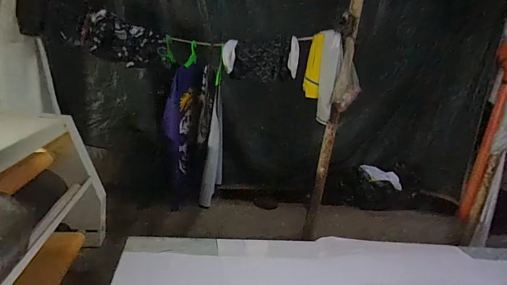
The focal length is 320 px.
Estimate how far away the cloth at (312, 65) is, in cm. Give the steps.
Endpoints: (316, 33), (309, 98)
Physical size ≈ 34.1 cm
Size in the image = √((316 - 309)² + (98 - 33)²) = 65 px
Distance = focal length · physical size / size in the image = 320 · 34.1 / 65 = 167.9 cm
